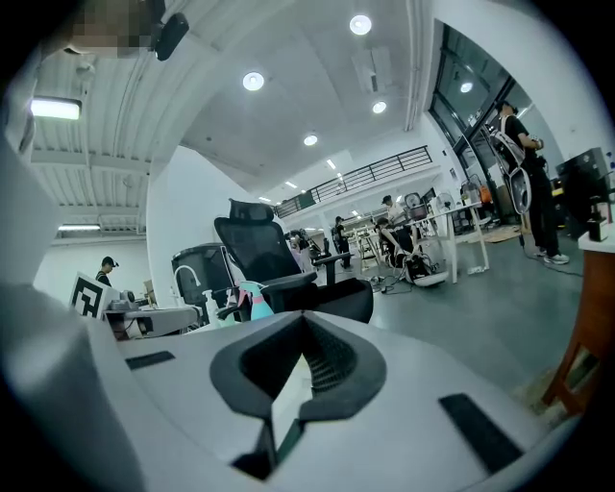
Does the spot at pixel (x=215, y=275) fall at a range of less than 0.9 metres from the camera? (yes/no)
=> No
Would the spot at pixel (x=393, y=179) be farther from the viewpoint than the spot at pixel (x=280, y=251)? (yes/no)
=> Yes
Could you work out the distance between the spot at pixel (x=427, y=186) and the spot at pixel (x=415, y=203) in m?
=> Straight line: 4.45 metres.
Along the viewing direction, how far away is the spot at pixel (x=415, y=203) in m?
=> The camera is 1.91 metres from the spot at pixel (x=415, y=203).
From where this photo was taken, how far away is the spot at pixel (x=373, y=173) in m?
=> Depth: 5.01 metres.
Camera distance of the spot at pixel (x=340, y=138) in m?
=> 5.06 metres from the camera.
